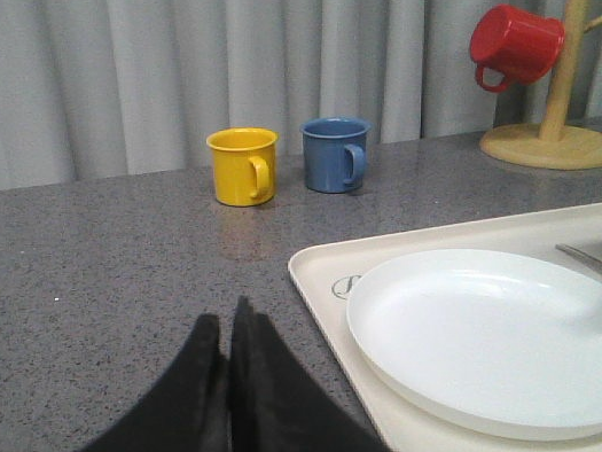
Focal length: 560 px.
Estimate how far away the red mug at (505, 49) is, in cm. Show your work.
Physical size ≈ 9.2 cm
Edges: (472, 39), (553, 64)
Size in the image = √((553 - 472)² + (64 - 39)²) = 85 px
Depth = focal length × physical size / size in the image = 560 × 9.2 / 85 = 60.6 cm
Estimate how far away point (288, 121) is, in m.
0.76
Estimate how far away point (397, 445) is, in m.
0.30
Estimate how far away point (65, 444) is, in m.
0.32
